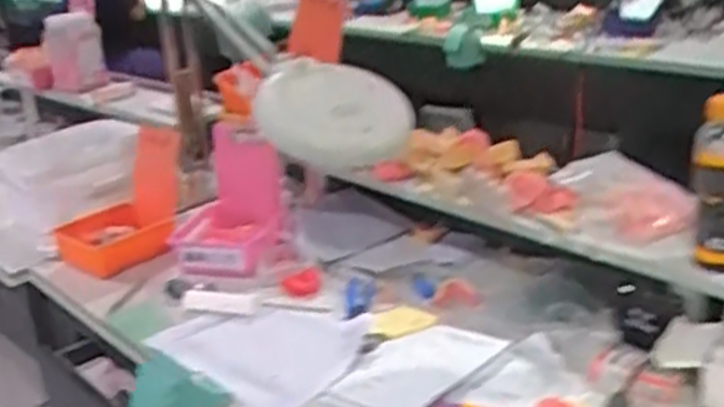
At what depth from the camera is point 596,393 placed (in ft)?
3.37

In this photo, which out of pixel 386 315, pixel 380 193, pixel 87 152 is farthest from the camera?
pixel 87 152

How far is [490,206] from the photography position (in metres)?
1.21

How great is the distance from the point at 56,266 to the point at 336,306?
1.801 feet

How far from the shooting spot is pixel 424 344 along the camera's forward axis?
1.16 m

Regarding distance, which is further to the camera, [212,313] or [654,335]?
[212,313]

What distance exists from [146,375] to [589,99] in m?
2.10

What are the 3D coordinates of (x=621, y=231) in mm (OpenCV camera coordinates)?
(336, 36, 1116)

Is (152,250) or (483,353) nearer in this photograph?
(483,353)

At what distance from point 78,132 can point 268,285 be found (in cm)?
76.9

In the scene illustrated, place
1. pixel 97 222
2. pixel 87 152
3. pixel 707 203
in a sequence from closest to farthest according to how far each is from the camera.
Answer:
pixel 707 203
pixel 97 222
pixel 87 152

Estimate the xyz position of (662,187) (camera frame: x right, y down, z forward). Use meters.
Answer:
(0.412, -0.022, 1.185)

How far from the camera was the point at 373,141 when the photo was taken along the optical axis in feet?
3.94

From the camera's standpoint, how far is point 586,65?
2730 millimetres

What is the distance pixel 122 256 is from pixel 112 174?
28.7cm

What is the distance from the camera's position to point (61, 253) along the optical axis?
1.49 meters

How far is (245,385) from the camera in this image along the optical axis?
48.61 inches

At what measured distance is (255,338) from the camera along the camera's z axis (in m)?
1.26

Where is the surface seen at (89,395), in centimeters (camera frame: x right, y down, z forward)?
(-46.5, 32.9, 144.0)

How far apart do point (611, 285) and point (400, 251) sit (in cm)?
34.5

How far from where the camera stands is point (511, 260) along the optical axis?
4.472 feet

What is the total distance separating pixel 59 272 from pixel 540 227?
2.820 ft

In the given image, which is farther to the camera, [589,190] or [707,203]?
[589,190]
